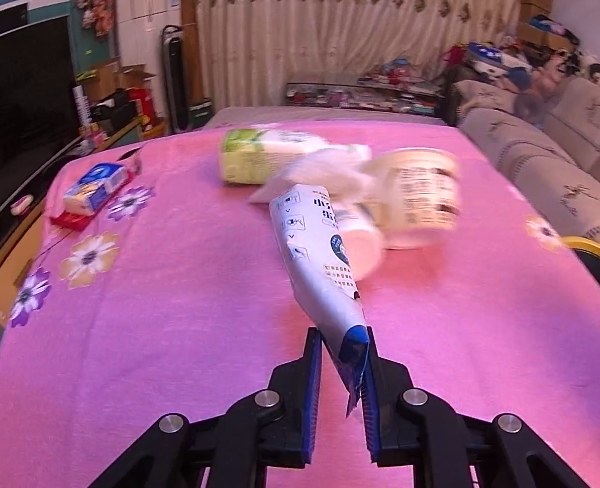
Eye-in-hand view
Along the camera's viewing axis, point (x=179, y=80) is 1.996 meters out.
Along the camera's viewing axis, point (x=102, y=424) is 0.135 meters out.
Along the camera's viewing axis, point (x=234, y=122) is 2.078 meters out.
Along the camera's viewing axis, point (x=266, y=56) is 2.372 meters out.
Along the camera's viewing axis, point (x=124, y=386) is 0.156 meters out.
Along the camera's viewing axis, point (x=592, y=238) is 0.713 meters out.
